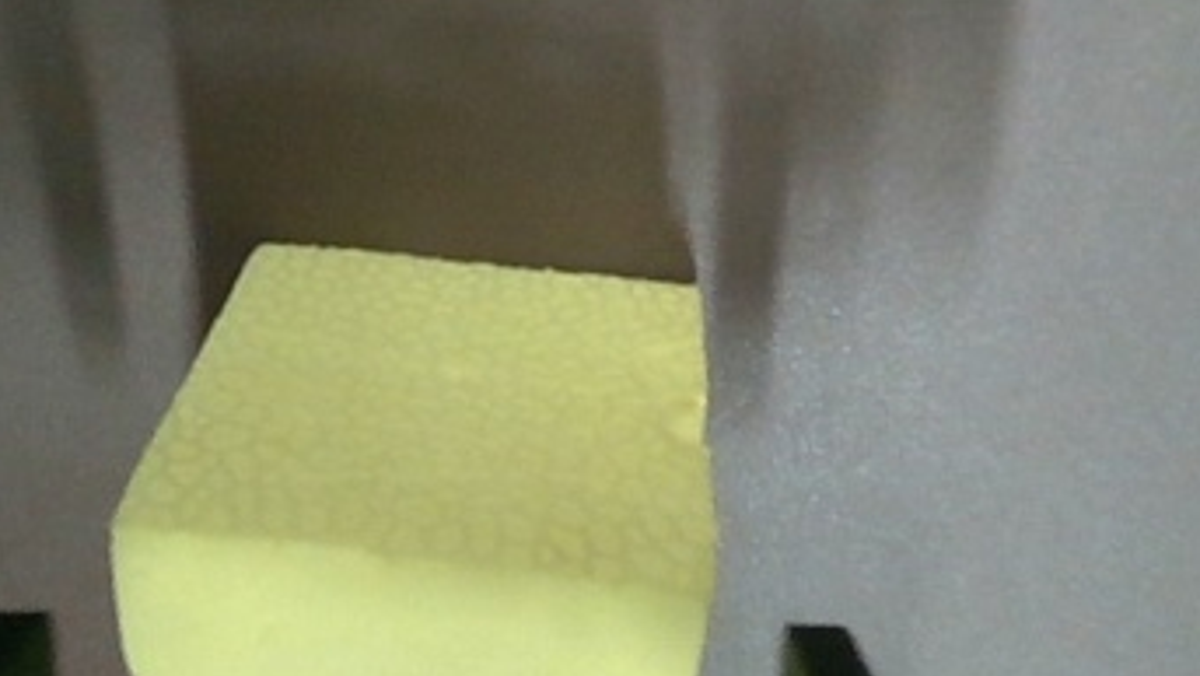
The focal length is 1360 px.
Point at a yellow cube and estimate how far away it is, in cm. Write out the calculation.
Location: (418, 663)
Edge pixels: (116, 596), (701, 658)
Span in pixels = √((701 − 116)² + (658 − 596)²) = 588 px
Real span ≈ 5.6 cm
Distance = focal length × real span / span in pixels = 1360 × 5.6 / 588 = 13.0 cm
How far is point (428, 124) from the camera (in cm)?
17.2
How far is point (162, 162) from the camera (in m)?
0.178
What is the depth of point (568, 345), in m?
0.159
